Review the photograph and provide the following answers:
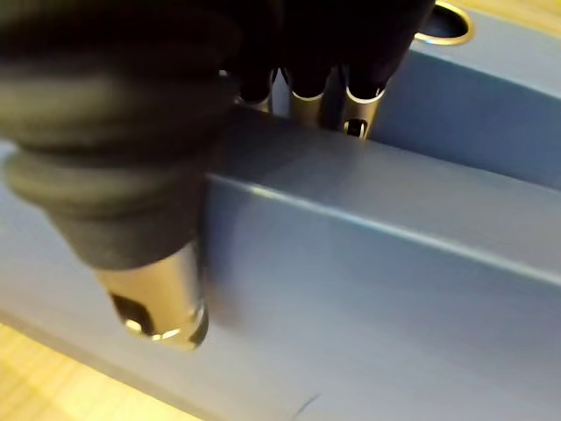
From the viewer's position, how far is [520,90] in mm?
106

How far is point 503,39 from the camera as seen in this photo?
0.110 meters

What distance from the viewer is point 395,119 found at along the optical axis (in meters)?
0.127

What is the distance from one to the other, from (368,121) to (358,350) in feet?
0.302

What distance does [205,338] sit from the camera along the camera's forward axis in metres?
0.107

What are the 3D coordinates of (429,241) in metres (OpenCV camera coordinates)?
(0.038, 0.005, 0.064)

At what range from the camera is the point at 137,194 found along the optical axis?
0.168ft

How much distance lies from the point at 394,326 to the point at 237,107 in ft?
0.288

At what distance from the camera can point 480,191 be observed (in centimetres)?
9.2

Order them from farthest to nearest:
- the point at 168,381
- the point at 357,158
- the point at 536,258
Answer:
the point at 168,381, the point at 357,158, the point at 536,258

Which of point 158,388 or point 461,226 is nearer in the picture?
point 461,226

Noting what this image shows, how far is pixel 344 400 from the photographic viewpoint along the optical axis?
11.2cm

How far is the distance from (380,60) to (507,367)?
0.105 m

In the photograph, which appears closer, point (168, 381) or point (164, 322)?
point (164, 322)

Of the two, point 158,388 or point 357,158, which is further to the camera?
point 158,388

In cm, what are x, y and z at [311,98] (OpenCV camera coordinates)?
(1.5, -4.8, 10.4)

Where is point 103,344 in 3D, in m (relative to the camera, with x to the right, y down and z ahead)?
(-0.094, 0.068, 0.147)

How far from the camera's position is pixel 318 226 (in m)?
0.064

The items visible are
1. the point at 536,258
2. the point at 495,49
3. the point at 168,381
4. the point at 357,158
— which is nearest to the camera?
the point at 536,258

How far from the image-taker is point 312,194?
66 mm

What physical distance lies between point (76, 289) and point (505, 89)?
0.665 feet

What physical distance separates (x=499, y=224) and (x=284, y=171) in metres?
0.060

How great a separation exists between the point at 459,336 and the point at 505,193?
55 mm
